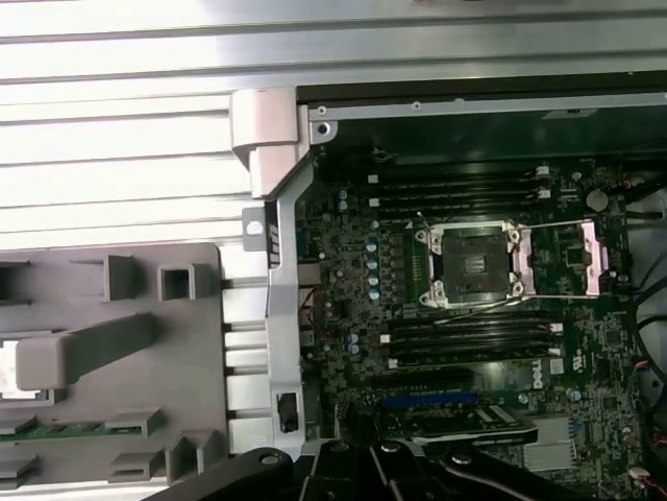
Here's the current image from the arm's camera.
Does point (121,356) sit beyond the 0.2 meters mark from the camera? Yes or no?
yes
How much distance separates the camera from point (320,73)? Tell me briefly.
0.386 meters, roughly.
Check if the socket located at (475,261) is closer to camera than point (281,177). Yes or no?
no
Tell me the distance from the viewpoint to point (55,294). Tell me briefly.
Somewhere near 0.370 meters.
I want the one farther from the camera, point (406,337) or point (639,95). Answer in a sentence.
Point (406,337) is further away.
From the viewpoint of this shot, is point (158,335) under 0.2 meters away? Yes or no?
no
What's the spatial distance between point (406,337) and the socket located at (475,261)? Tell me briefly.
About 0.090 meters apart.
